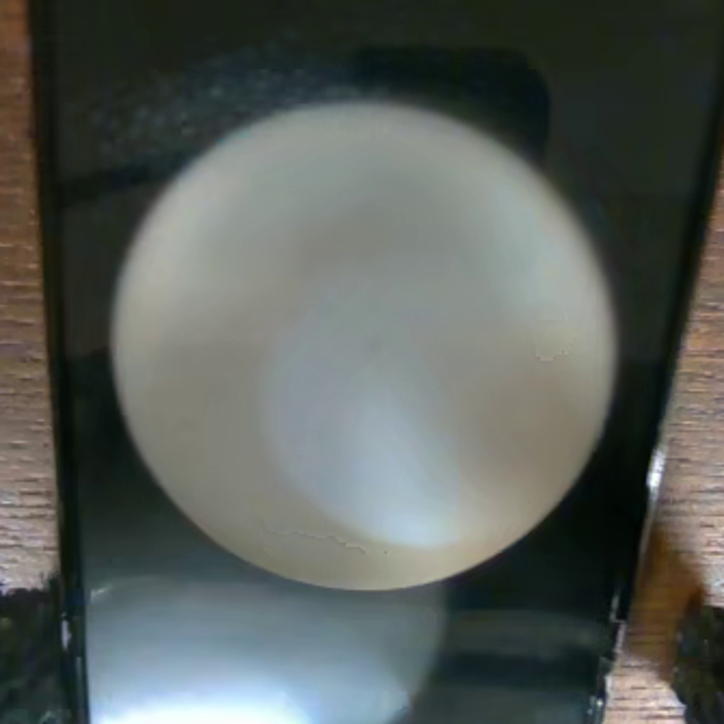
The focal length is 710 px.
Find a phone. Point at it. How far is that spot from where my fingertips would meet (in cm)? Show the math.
Where the fingertips would meet: at (383, 638), depth ≈ 9.5 cm
Phone: at (256, 673), depth ≈ 9.8 cm
Forward = object depth - fingertip depth = 9.8 - 9.5 = 0.3 cm
Right of the fingertips ≈ -1.8 cm
Down from the fingertips ≈ 0.6 cm
Straight-line distance = √(forward² + right² + down²) = √(0.3² + (-1.8)² + 0.6²) = 1.9 cm
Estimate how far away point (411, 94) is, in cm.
7.5
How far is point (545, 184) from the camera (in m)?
0.077
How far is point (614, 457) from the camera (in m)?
0.089
